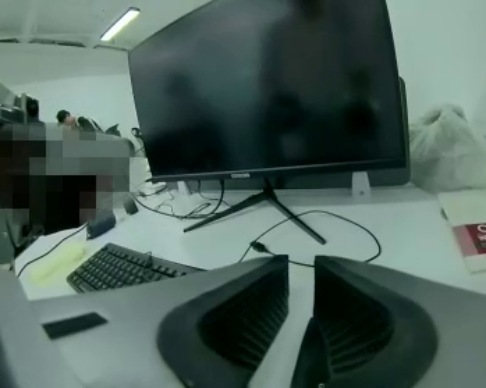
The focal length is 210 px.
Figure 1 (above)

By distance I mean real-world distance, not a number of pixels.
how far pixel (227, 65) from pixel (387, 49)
About 27.4 centimetres, straight-line.
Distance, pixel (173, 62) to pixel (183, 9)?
~416.9 centimetres
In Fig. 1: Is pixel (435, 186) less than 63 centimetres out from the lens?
yes
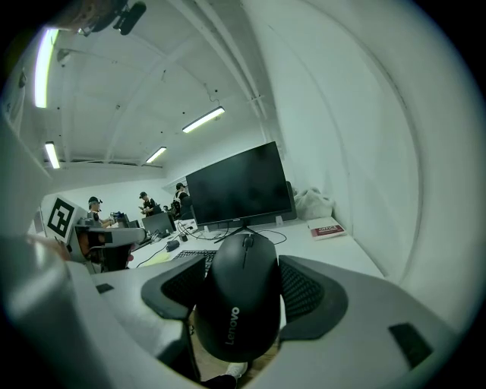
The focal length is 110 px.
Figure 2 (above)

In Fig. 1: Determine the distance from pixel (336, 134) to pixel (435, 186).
25.5 centimetres or so.
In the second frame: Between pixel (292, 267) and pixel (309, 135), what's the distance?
92.2 centimetres
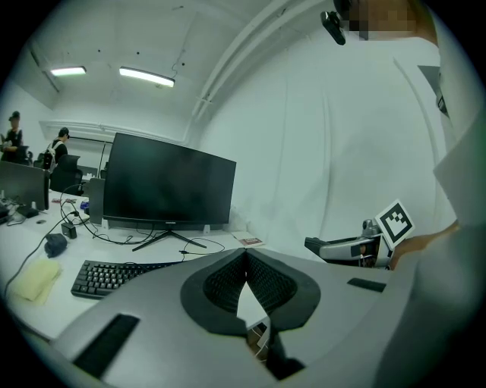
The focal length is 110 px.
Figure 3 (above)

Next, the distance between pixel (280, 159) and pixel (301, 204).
About 33.1 centimetres, straight-line.
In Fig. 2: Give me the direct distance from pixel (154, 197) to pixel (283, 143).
Just about 537.7 centimetres.
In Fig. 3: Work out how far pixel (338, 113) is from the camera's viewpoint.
Estimated at 41.7 centimetres.
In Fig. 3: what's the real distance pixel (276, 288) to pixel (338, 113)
It comes to 76.4 centimetres.
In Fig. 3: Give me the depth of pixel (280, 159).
About 71.4 centimetres.
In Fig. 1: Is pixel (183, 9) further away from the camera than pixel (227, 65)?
yes
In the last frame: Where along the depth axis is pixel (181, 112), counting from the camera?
I'd say 251.8 centimetres.
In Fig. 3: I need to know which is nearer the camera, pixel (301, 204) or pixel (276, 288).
Going with pixel (276, 288).
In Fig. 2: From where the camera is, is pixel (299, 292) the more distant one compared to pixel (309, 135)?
no
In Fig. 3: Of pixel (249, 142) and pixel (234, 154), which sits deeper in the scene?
Pixel (234, 154) lies farther out.
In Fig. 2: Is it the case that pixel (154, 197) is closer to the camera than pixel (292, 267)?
no
